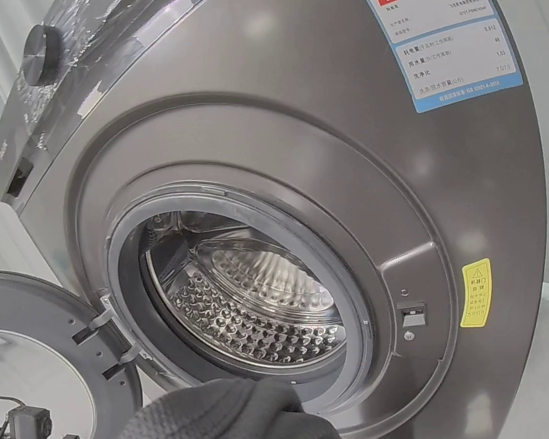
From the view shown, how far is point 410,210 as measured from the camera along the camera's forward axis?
0.173 metres

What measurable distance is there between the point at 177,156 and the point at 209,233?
0.417 m

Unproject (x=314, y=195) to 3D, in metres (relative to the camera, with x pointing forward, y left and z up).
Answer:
(0.193, -0.028, 0.017)

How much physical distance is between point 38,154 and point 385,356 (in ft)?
1.402

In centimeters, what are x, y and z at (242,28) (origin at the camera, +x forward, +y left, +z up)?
(15.2, 1.2, 11.7)

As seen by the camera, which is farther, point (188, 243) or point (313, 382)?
point (188, 243)

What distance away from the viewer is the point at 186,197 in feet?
0.708

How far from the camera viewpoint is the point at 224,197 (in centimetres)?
21.0

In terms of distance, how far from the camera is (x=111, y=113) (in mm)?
197

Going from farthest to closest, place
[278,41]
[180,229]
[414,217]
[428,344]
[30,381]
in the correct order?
[180,229]
[30,381]
[428,344]
[414,217]
[278,41]

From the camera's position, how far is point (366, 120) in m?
0.158

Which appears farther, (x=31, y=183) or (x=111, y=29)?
(x=31, y=183)

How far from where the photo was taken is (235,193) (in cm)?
20.5

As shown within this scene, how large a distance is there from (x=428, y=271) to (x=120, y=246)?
295 millimetres

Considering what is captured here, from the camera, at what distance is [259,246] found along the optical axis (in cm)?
56.9

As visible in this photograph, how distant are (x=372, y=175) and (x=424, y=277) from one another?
0.081 meters

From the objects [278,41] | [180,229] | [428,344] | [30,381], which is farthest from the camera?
[180,229]

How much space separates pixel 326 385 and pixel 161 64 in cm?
36.0

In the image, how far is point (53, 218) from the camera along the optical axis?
0.288m

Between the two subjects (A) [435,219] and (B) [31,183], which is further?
(B) [31,183]

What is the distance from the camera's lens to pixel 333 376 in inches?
12.02

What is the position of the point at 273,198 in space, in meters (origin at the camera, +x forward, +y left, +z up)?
(0.204, 0.000, 0.015)
